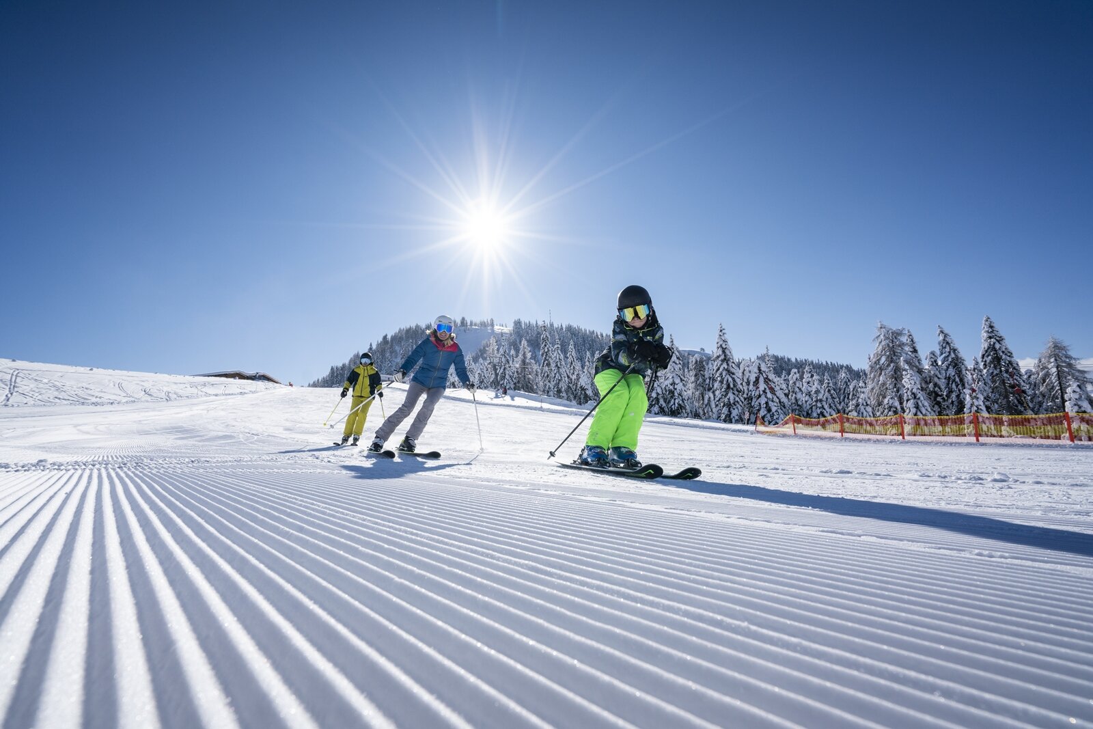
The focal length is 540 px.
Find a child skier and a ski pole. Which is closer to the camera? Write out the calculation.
Child skier: at (631, 390), depth ≈ 386.3 cm
Ski pole: at (591, 410), depth ≈ 453.7 cm
Compare the depths: 386.3 < 453.7
Closer to the camera: child skier
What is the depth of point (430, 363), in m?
5.246
